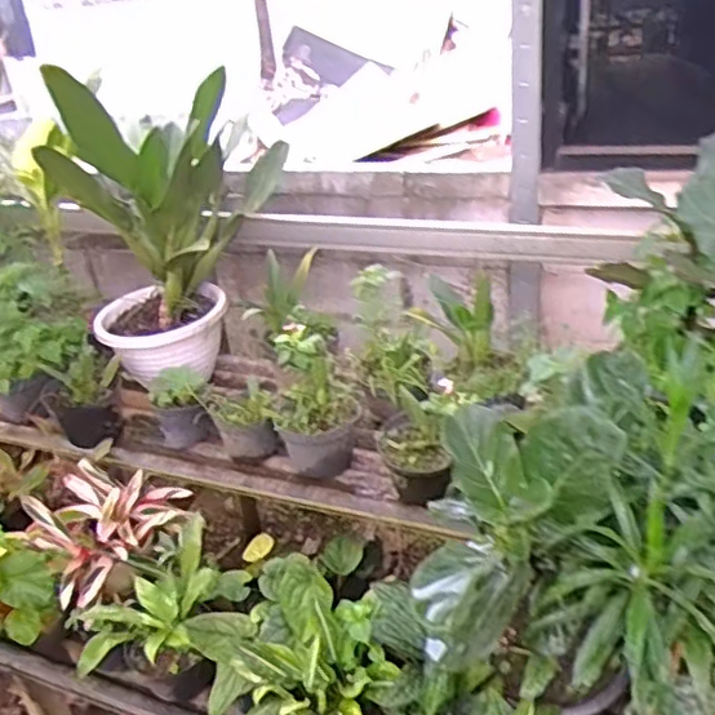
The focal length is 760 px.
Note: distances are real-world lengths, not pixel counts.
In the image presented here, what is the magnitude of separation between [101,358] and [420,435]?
0.773m

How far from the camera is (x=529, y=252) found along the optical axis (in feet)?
5.695

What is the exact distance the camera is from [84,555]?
5.260 ft

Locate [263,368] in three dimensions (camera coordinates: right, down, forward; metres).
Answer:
(-0.253, 0.030, 2.055)

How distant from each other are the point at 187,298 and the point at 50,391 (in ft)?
1.242

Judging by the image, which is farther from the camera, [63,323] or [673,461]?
[63,323]

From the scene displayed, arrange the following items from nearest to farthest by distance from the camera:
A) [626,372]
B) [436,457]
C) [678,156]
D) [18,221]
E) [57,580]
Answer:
[626,372], [436,457], [57,580], [18,221], [678,156]

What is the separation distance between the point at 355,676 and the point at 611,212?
1318mm

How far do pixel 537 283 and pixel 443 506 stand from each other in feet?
3.509

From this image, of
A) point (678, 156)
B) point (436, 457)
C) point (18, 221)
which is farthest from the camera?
point (678, 156)

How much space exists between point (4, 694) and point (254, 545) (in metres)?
1.171

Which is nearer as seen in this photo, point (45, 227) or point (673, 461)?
point (673, 461)

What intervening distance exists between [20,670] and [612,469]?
1.386 meters

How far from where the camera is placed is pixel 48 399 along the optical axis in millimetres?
1741

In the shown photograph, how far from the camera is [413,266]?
2.192m

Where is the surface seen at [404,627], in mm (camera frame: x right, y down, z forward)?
(80, 458, 1286)

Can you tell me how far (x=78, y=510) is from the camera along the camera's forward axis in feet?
5.635

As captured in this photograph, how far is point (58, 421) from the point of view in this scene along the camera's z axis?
182.7 cm

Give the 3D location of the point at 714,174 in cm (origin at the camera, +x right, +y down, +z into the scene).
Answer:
(58.2, -29.8, 123.9)

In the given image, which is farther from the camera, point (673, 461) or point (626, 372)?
point (626, 372)

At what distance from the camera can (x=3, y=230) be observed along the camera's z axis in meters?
1.897

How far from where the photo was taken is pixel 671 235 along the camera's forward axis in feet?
4.511

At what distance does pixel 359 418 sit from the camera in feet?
5.081
